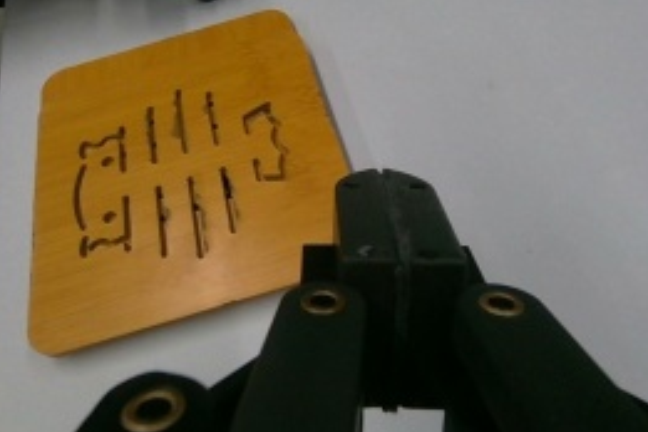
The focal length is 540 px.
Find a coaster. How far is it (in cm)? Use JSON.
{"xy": [192, 162], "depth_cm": 24.6}
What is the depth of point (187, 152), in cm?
25.1
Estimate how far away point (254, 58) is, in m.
0.280
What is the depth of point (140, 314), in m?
0.209
